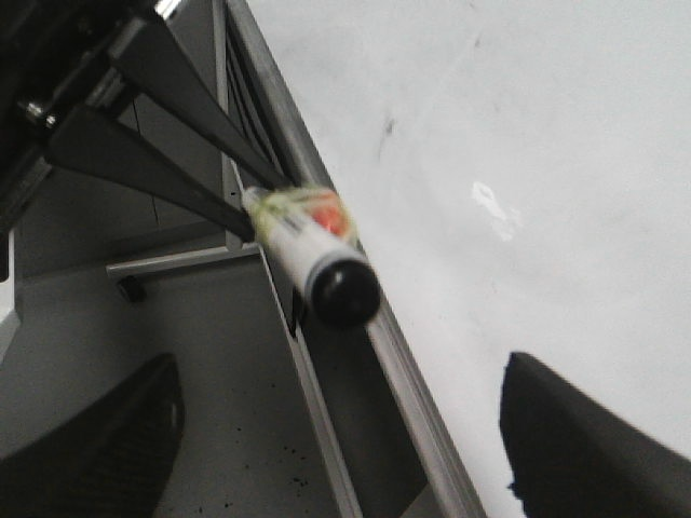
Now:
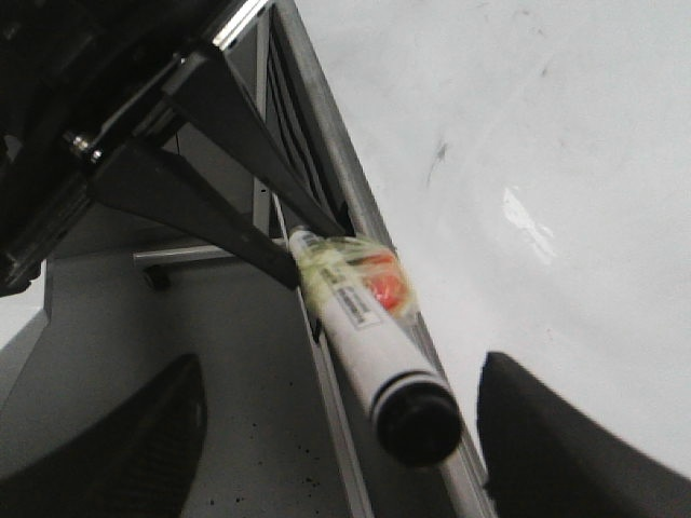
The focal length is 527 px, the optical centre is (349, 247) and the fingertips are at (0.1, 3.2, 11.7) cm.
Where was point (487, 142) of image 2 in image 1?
[430, 114]
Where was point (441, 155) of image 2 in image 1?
[389, 131]
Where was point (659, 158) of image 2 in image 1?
[582, 111]
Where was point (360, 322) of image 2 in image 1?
[299, 233]
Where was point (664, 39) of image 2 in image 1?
[581, 3]
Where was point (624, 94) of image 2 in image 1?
[549, 57]
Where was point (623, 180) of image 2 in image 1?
[553, 136]
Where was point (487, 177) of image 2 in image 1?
[432, 147]
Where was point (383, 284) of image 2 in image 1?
[325, 216]
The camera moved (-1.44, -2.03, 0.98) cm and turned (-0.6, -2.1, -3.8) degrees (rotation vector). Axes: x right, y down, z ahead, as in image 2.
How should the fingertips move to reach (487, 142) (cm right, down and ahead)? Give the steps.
Same point in image 1: (430, 114)
Lens distortion: small
Corrected for the turn = (430, 114) rotated by (0.6, 2.1, 3.8) degrees = (459, 114)
Parallax in x = 459 − 487 = -28 px
Pixels from centre = 459 − 349 = 110 px
Depth = (focal length × move right − pixels from centre × move ahead) ÷ parallax = (527 × (-1.44) − 110 × 0.98) ÷ (-28) = (-758.88 − 107.8) ÷ (-28) = -866.68 ÷ (-28) = 31.0 cm
Right of the camera = (x − centre x) × depth ÷ focal length = (487 − 349) × 31.0 ÷ 527 = 8.1 cm
Down from the camera = (y − centre y) × depth ÷ focal length = (142 − 247) × 31.0 ÷ 527 = -6.2 cm
Offset = (right, down, depth) − fingertips = (8.1, -6.2, 31.0) − (0.1, 3.2, 11.7) = (8.0, -9.4, 19.3) cm
Would closing now pinch that exact spot? no
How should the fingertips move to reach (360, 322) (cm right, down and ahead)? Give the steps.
Same point in image 1: (299, 233)
Lens distortion: small
Corrected for the turn = (299, 233) rotated by (0.6, 2.1, 3.8) degrees = (320, 225)
Parallax in y = 225 − 322 = -97 px
Pixels from centre = 225 − 247 = -22 px
Depth = (focal length × move down − pixels from centre × move ahead) ÷ parallax = (527 × (-2.03) − (-22) × 0.98) ÷ (-97) = (-1069.81 − (-21.56)) ÷ (-97) = -1048.25 ÷ (-97) = 10.8 cm
Right of the camera = (x − centre x) × depth ÷ focal length = (360 − 349) × 10.8 ÷ 527 = 0.2 cm
Down from the camera = (y − centre y) × depth ÷ focal length = (322 − 247) × 10.8 ÷ 527 = 1.5 cm
Offset = (right, down, depth) − fingertips = (0.2, 1.5, 10.8) − (0.1, 3.2, 11.7) = (0.1, -1.7, -0.9) cm
Would closing now pinch that exact spot? no
